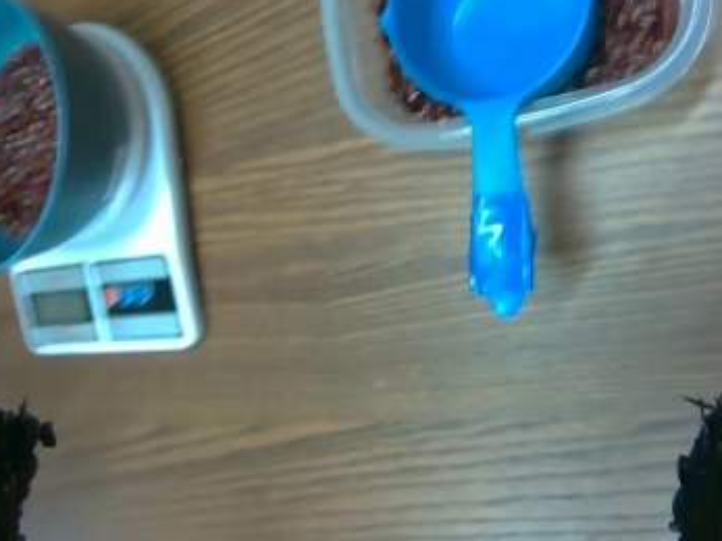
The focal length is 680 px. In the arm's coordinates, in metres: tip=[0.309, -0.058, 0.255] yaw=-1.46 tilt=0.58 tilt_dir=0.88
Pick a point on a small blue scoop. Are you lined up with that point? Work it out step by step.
Small blue scoop: pixel (490, 15)
Going straight down, the gripper lands at: (593, 256)
Error right in the picture ≈ -0.044 m
Error up in the picture ≈ 0.116 m
Picture right, in the arm's axes = (cos(yaw), sin(yaw)) = (cos(-1.46), sin(-1.46)) = (0.111, -0.994)
Picture up, in the arm's axes = (-sin(yaw), cos(yaw)) = (0.994, 0.111)
Move = error right · picture right + error up · picture up = -0.044 · (0.111, -0.994) + 0.116 · (0.994, 0.111) = (0.110, 0.057) m
New position = tip + move = (0.309, -0.058) + (0.110, 0.057) = (0.419, -0.001) m
Distance to move = √(0.110² + 0.057²) = 0.124 m
Lined up (within 0.02 m)? 0.124 ≥ 0.02, so no
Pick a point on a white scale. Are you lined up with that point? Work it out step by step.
White scale: pixel (107, 290)
Going straight down, the gripper lands at: (593, 256)
Error right in the picture ≈ -0.309 m
Error up in the picture ≈ -0.037 m
Picture right, in the arm's axes = (cos(yaw), sin(yaw)) = (cos(-1.46), sin(-1.46)) = (0.111, -0.994)
Picture up, in the arm's axes = (-sin(yaw), cos(yaw)) = (0.994, 0.111)
Move = error right · picture right + error up · picture up = -0.309 · (0.111, -0.994) + (-0.037) · (0.994, 0.111) = (-0.071, 0.303) m
New position = tip + move = (0.309, -0.058) + (-0.071, 0.303) = (0.238, 0.245) m
Distance to move = √((-0.071)² + 0.303²) = 0.311 m
Lined up (within 0.02 m)? 0.311 ≥ 0.02, so no
